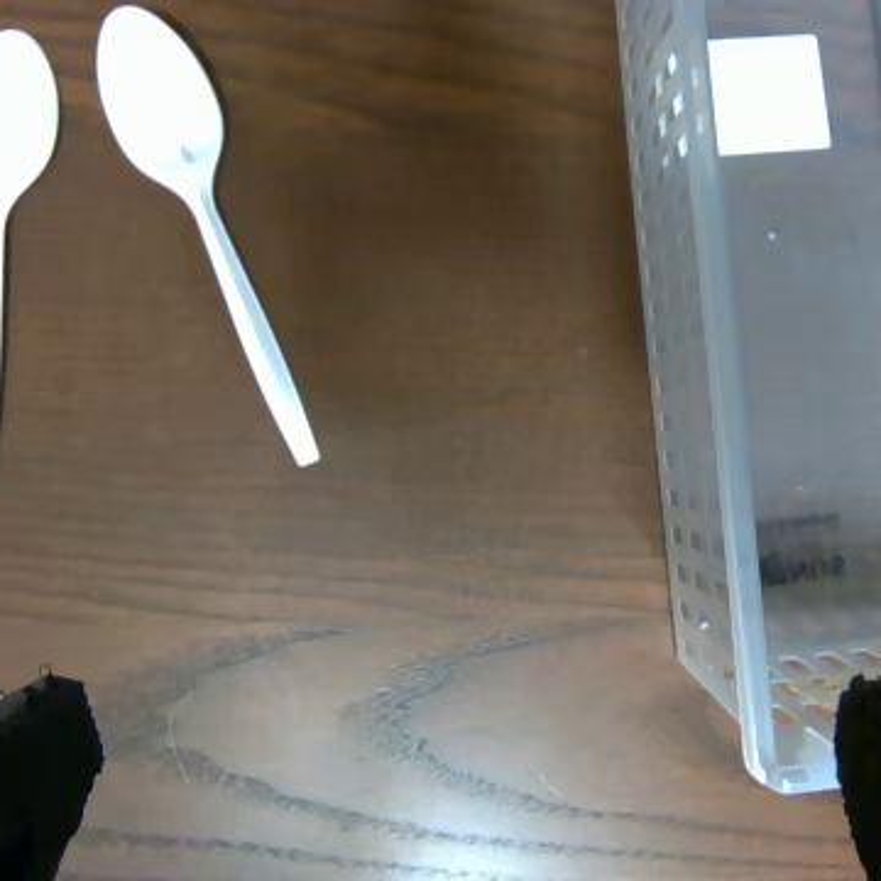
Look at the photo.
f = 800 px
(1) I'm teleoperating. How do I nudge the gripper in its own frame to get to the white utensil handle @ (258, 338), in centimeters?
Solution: Left by 7.2 cm, down by 2.1 cm, forward by 20.4 cm.
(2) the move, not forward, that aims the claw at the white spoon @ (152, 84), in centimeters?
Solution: Left by 11.0 cm, up by 6.3 cm.
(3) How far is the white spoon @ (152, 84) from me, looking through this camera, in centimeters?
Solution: 28.4 cm.
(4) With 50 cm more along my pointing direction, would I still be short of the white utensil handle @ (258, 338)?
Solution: No.
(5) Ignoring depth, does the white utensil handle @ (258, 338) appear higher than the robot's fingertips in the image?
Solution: Yes.
